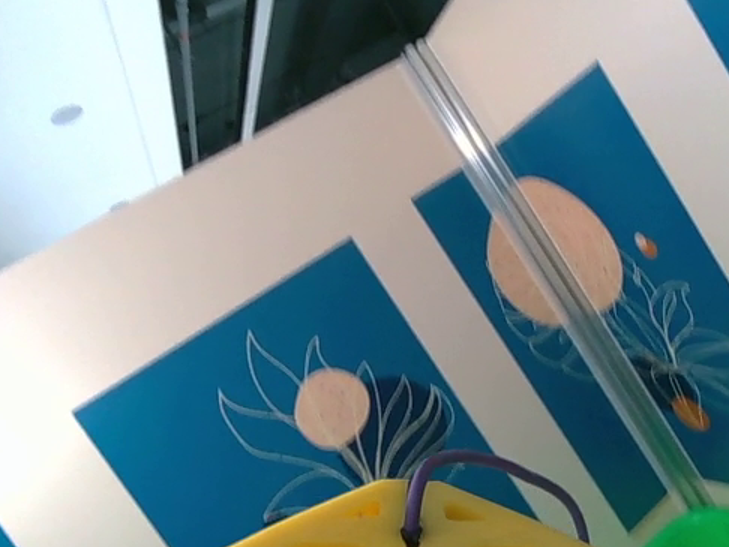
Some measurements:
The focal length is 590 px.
how far apart pixel [189, 227] and pixel [480, 197]
I need it in cm. A rough figure will do. -> approx. 42 centimeters
Compute the depth of pixel [480, 197] in camera coordinates. I need it in cm. A rough figure will do. -> approx. 89 centimeters
Quick one: depth of pixel [270, 448], in cm? A rough figure will do. -> approx. 76 centimeters
Work out how far pixel [513, 495] is from the camera's viewpoint. I need it in cm. A rough figure will do. -> approx. 83 centimeters
